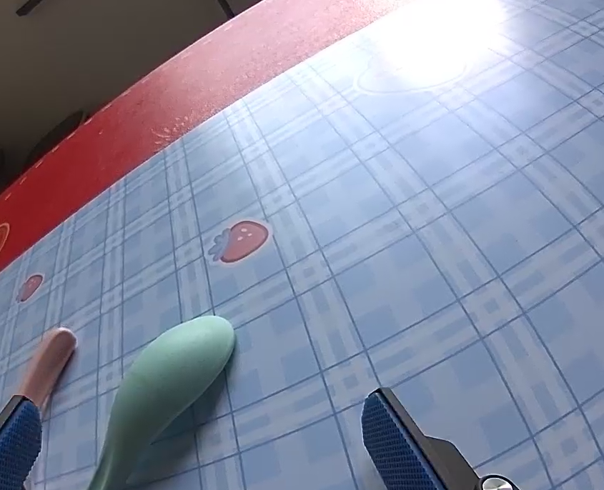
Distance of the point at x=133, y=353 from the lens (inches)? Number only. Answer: 7.2
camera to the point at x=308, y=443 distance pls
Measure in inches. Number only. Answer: 5.0
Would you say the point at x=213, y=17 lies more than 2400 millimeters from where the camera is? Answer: No
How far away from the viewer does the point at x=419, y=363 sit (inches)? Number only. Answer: 5.1
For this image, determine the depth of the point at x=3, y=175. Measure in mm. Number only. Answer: 1051
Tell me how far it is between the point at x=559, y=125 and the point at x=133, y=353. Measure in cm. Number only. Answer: 21.3
